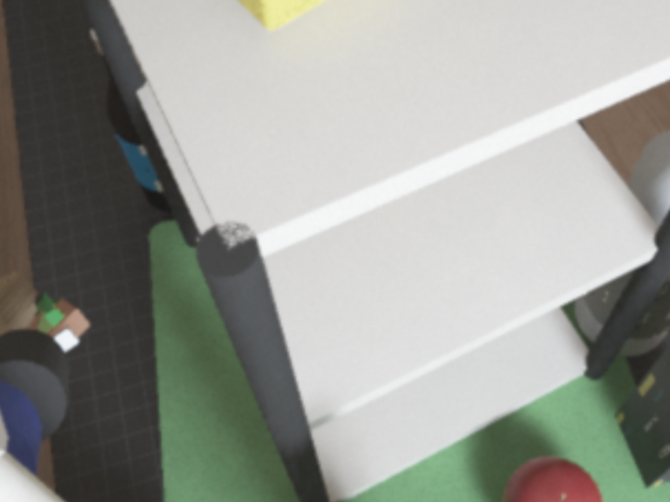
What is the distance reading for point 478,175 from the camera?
565 millimetres

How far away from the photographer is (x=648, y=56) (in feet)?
1.059

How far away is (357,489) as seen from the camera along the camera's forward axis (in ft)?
2.284

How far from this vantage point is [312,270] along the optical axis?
1.767 ft

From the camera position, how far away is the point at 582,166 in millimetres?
564

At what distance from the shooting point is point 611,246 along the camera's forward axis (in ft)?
1.753

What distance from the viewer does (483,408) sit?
0.720 meters

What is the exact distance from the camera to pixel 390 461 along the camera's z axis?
0.705 meters

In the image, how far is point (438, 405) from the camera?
724mm
